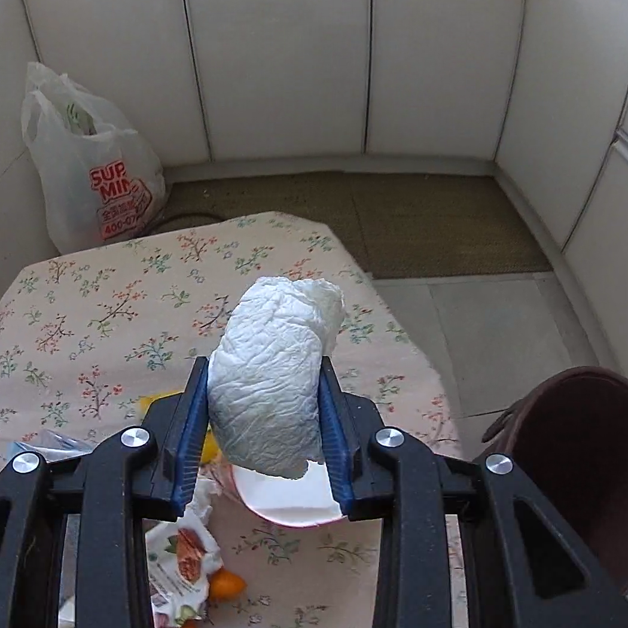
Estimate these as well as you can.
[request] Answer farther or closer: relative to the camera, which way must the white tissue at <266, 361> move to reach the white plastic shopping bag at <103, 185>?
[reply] Farther
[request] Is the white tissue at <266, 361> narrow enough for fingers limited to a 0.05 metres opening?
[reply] Yes
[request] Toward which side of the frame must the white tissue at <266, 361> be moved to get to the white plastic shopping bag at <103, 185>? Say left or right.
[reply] Left
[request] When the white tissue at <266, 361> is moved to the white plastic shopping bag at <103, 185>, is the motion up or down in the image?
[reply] Up
